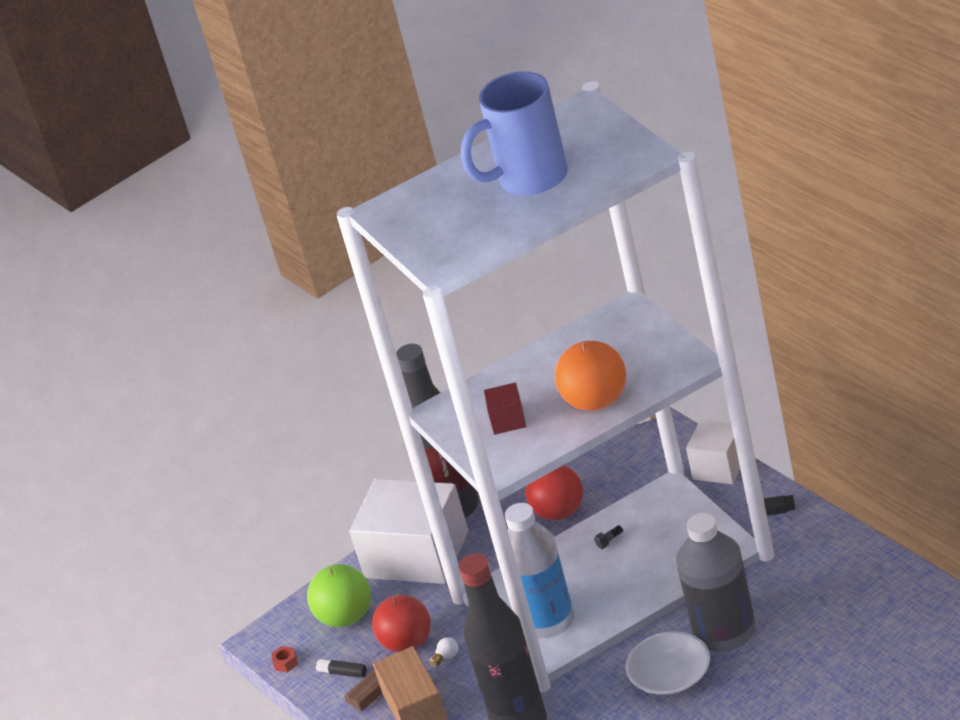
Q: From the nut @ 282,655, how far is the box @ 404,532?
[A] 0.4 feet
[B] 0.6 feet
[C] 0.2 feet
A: B
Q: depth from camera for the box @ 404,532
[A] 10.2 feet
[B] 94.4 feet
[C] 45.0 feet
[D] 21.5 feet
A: A
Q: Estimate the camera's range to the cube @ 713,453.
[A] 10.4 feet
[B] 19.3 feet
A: A
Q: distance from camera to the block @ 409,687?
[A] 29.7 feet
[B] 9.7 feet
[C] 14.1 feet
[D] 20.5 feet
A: B
